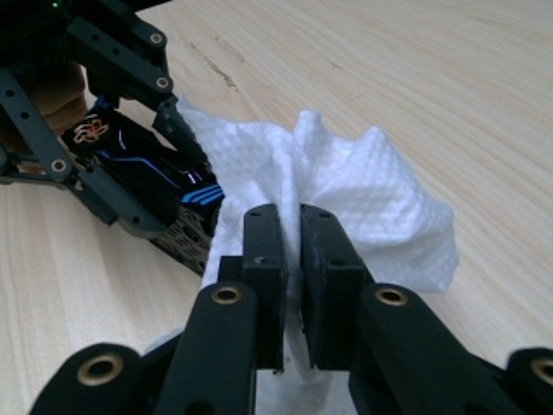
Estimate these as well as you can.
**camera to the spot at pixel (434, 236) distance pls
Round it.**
11 centimetres

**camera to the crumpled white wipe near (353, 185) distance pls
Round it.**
11 centimetres

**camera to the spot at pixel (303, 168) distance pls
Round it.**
11 centimetres

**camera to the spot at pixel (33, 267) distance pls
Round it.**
19 centimetres

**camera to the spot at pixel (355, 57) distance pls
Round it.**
31 centimetres

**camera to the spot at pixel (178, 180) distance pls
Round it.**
15 centimetres

